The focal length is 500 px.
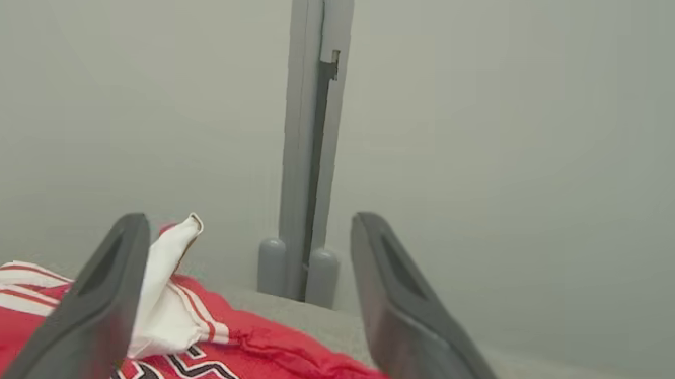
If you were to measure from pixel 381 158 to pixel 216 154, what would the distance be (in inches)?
8.42

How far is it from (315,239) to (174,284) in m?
0.345

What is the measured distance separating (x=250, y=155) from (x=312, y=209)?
111 millimetres

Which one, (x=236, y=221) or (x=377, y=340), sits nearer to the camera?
(x=377, y=340)

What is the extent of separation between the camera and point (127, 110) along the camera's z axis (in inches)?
25.58

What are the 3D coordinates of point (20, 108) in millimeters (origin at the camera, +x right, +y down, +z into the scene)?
(-471, -122, 675)

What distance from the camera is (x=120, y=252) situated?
9.0 cm

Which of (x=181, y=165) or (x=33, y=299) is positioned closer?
(x=33, y=299)

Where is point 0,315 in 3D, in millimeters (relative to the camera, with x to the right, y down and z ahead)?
(-210, 80, 282)

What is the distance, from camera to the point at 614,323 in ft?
2.098

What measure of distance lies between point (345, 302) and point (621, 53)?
0.414m

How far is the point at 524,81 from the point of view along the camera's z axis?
0.563 m

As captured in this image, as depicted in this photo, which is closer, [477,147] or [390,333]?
[390,333]

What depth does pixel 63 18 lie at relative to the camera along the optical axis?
0.616 meters

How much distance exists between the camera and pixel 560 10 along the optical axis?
534 mm

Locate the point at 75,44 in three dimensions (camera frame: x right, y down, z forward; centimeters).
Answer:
(-35.4, -20.0, 62.6)

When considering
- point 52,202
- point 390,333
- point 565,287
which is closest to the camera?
point 390,333

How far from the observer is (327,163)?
0.634 metres

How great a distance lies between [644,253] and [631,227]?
0.112 feet

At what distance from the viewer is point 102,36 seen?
0.618 meters

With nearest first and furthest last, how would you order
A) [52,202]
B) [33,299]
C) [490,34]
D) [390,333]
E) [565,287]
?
[390,333] → [33,299] → [490,34] → [565,287] → [52,202]

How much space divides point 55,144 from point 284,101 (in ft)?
1.191

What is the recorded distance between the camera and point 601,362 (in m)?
0.658
